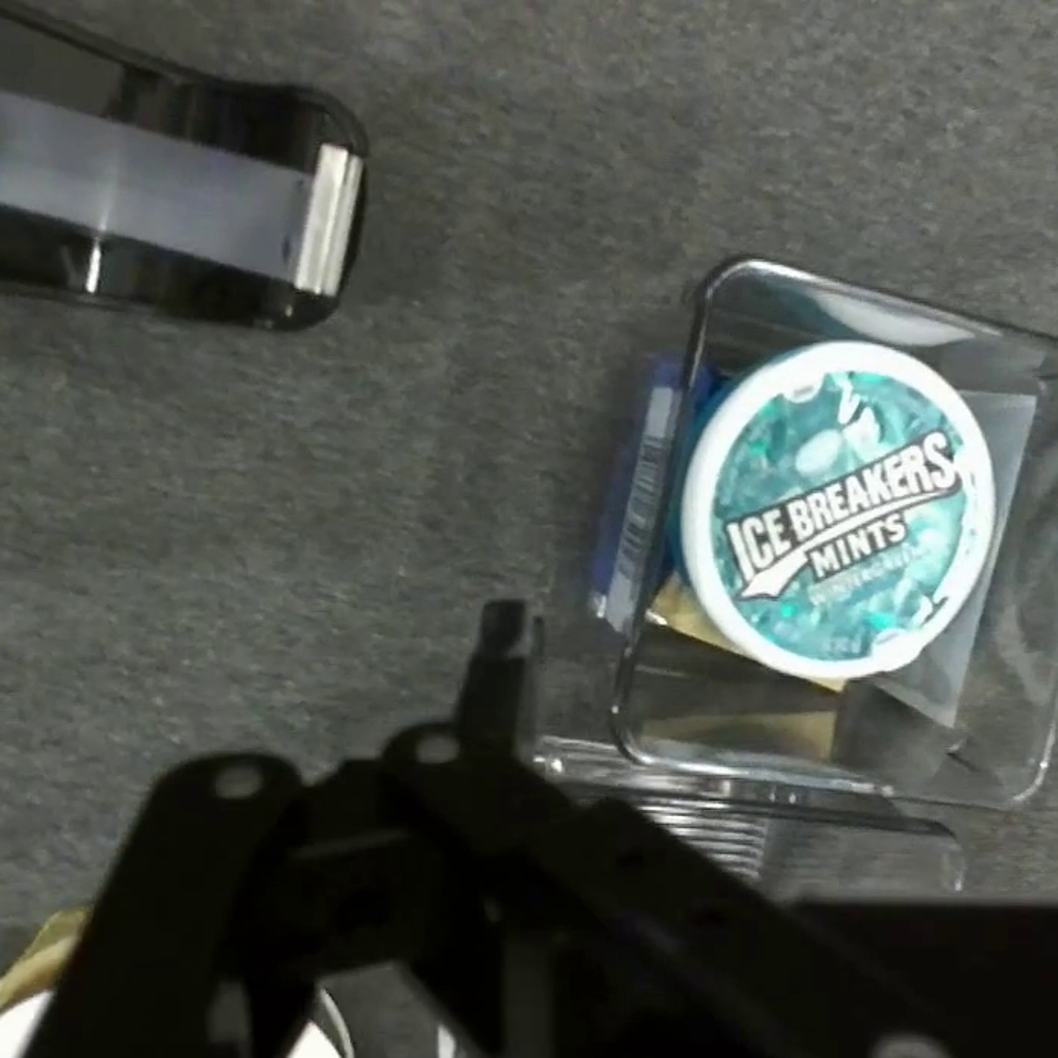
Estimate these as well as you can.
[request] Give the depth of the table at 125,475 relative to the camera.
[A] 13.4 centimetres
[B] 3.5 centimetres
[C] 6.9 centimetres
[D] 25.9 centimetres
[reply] D
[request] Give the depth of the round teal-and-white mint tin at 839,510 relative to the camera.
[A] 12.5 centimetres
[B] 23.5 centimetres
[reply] B
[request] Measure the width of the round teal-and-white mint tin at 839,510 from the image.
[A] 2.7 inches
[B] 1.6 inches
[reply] A
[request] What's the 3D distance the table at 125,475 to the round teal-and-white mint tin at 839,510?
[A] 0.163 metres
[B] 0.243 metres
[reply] A
